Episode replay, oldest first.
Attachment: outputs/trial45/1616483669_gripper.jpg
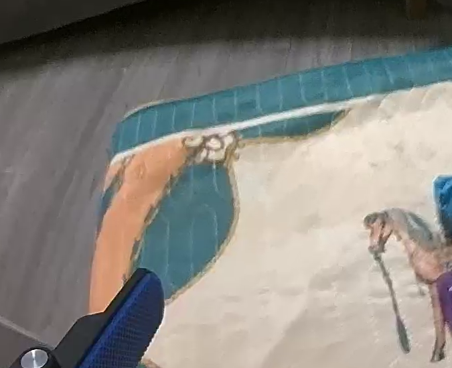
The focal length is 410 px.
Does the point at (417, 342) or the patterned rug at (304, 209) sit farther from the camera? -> Looks like the patterned rug at (304, 209).
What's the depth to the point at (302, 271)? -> I'd estimate 10.3 inches.
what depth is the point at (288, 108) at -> Maybe 13.0 inches.
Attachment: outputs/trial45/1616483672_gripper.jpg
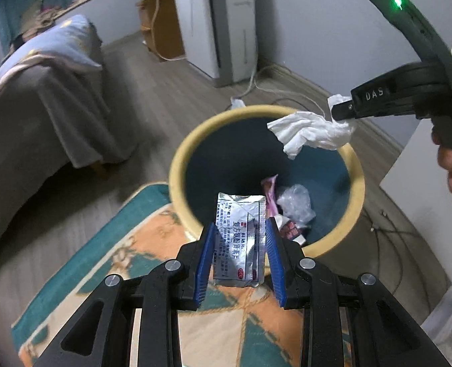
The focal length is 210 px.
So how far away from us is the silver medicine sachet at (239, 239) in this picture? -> The silver medicine sachet at (239, 239) sits about 4.4 inches away.
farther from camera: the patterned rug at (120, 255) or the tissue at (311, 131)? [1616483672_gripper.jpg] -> I think the patterned rug.
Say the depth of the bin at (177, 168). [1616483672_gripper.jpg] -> Estimated at 10.5 inches.
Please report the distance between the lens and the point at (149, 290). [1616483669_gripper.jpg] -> Approximately 4.3 inches.
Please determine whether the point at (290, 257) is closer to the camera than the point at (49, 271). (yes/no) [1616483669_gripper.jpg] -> Yes.
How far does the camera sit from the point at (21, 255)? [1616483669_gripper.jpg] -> I'd say 26.2 inches.
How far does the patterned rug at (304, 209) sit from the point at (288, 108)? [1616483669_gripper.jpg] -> It comes to 3.6 inches.
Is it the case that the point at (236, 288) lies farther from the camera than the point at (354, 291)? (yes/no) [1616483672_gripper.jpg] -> Yes.
